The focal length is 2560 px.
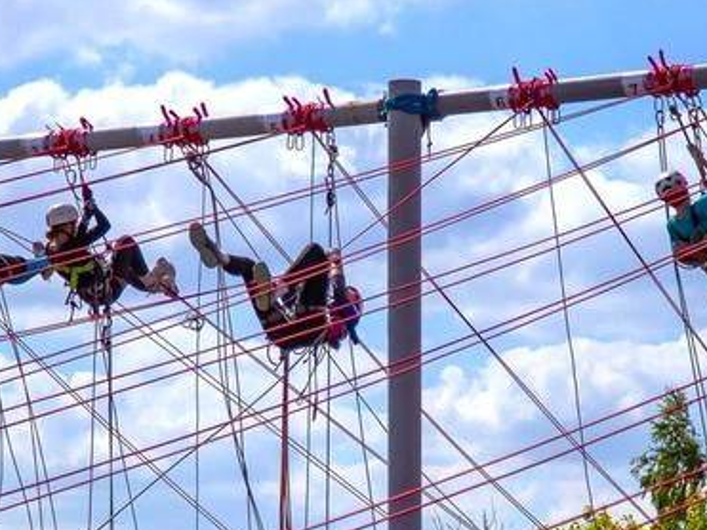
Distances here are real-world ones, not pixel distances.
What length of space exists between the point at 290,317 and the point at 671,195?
2.36 m

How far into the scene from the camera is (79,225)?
15941 millimetres

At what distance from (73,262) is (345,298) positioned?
199 cm

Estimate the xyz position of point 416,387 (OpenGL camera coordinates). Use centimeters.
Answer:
(32, -63, -1321)

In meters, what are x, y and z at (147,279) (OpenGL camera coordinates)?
(-1.28, -0.09, -15.94)

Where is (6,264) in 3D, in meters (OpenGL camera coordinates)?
(-2.21, 0.01, -16.31)

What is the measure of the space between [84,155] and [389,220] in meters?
2.91

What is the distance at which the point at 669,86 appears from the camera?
13.8 meters

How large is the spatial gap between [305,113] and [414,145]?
3.49 ft

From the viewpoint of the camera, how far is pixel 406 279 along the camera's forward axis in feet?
43.8

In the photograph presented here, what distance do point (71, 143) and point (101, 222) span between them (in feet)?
1.86

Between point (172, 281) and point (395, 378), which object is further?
point (172, 281)

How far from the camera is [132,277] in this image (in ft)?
52.3

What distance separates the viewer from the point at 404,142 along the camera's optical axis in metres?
13.7

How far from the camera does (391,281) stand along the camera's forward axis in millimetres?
13342

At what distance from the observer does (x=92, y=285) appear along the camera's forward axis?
15972 mm

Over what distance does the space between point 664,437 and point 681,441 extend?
49cm

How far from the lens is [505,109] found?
46.1ft

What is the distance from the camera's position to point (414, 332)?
13.3m
